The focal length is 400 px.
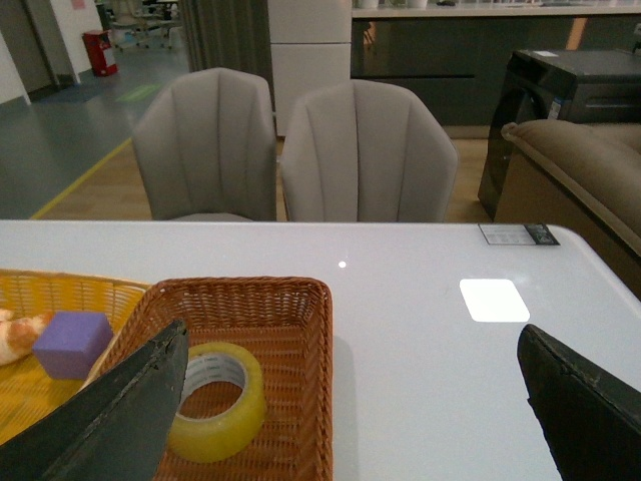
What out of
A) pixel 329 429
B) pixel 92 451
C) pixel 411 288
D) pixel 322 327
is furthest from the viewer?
pixel 411 288

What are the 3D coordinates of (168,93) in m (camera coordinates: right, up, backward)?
(-0.458, 0.457, -1.196)

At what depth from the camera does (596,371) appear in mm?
79

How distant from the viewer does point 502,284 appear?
0.670 m

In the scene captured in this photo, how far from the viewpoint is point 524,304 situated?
2.057 ft

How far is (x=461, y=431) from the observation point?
17.20 inches

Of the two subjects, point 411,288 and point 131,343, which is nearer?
point 131,343

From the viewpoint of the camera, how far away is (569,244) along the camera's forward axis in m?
0.773

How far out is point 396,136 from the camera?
104.1 centimetres

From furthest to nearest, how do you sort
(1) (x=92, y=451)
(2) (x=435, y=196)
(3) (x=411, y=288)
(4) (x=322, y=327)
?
(2) (x=435, y=196) > (3) (x=411, y=288) > (4) (x=322, y=327) > (1) (x=92, y=451)

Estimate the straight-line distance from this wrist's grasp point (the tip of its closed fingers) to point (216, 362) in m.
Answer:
0.383

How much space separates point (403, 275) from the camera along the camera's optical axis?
2.259 feet

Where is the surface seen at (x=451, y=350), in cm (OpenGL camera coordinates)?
(17.7, -14.2, -53.9)

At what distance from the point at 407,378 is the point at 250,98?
91.5cm

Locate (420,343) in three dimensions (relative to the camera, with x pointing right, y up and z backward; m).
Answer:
(0.136, -0.134, -0.547)

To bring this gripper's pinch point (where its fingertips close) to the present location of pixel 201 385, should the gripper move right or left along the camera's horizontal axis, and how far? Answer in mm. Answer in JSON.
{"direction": "left", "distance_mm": 146}

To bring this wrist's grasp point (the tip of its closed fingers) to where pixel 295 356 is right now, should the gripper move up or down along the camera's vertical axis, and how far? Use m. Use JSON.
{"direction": "down", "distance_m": 0.118}

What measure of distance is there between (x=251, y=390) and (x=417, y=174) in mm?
807

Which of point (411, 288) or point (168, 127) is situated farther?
point (168, 127)

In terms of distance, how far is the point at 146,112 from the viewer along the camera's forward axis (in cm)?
121.0

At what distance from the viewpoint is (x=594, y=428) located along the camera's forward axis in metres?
0.075

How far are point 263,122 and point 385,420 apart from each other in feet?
2.979

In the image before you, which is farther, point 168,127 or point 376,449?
point 168,127

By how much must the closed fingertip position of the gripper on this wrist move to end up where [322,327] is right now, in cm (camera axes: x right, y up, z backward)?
(-0.6, -7.2, -36.3)

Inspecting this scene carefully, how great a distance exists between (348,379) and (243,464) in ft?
0.511

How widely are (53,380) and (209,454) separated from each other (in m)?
0.252

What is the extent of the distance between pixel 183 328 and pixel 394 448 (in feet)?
1.282
